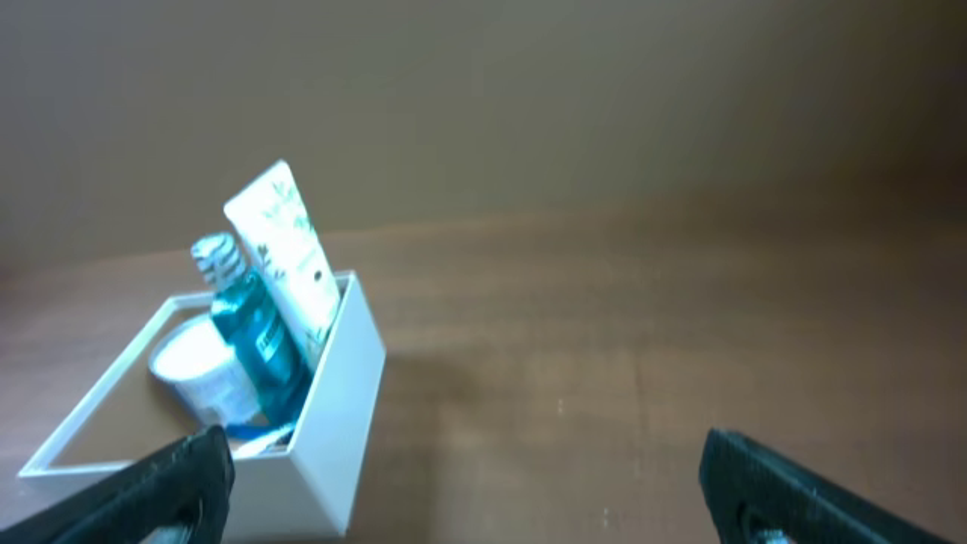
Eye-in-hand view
Robot, how far are your fingertips from the white tube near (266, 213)? about 30.6 centimetres
